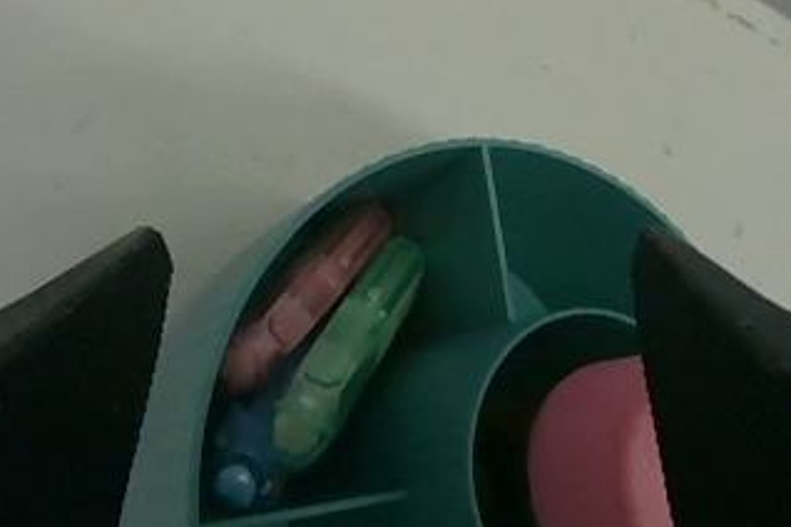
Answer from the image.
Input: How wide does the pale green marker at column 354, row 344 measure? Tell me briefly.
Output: 14 millimetres
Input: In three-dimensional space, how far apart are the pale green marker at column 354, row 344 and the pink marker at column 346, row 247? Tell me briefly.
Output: About 25 millimetres apart.
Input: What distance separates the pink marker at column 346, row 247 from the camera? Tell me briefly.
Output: Looks like 215 millimetres.
